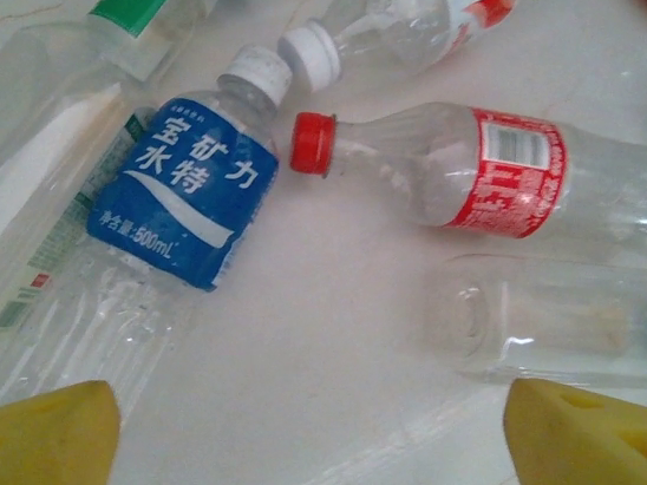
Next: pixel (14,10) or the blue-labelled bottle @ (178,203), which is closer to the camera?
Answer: the blue-labelled bottle @ (178,203)
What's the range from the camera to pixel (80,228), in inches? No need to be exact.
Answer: About 7 in.
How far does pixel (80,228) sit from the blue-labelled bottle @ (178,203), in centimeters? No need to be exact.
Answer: Approximately 5 cm.
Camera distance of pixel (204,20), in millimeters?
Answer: It's about 252 mm away.
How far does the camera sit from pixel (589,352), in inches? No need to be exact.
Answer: That's 10 in.
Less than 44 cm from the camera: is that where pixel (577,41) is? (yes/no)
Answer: yes
